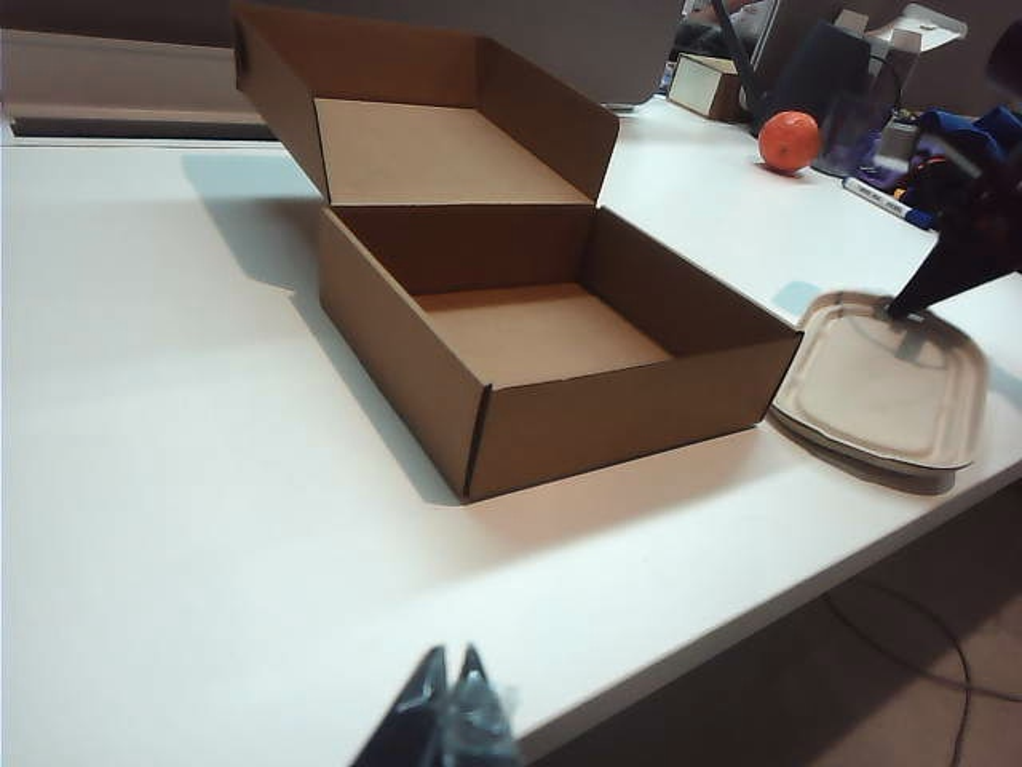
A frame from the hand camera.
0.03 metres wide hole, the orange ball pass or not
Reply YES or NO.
NO
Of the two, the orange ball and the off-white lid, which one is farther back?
orange ball
